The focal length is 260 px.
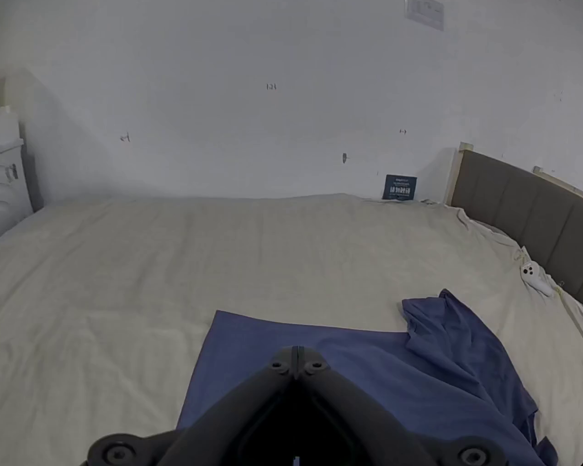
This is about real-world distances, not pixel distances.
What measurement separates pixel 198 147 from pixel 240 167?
0.202m

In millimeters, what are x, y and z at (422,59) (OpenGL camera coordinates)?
(598, 806, -916)

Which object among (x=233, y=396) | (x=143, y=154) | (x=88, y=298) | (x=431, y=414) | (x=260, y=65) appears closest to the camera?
(x=233, y=396)

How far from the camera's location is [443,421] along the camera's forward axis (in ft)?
0.892

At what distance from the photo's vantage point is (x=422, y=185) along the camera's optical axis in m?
1.202

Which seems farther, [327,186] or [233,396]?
[327,186]

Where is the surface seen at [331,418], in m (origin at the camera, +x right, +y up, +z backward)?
(0.012, -0.056, -0.065)

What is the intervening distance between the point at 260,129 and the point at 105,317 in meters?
0.880

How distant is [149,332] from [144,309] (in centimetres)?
6.2

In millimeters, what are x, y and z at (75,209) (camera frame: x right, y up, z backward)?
(-894, 99, -828)

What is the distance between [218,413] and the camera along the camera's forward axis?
0.062 meters

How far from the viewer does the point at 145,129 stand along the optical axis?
94.2 cm

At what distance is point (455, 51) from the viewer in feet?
2.931

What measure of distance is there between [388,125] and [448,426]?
1126 millimetres

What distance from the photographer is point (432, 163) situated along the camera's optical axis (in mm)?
1152

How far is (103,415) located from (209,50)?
1149 mm

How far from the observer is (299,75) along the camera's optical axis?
36.40 inches

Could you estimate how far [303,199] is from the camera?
1071 millimetres

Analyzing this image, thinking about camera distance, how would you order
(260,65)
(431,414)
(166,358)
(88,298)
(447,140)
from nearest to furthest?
(431,414) → (166,358) → (88,298) → (260,65) → (447,140)

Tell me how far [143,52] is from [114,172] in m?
0.551

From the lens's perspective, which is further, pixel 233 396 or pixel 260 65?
pixel 260 65

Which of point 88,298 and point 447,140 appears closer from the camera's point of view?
point 88,298

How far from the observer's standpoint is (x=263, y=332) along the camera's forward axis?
0.427 m
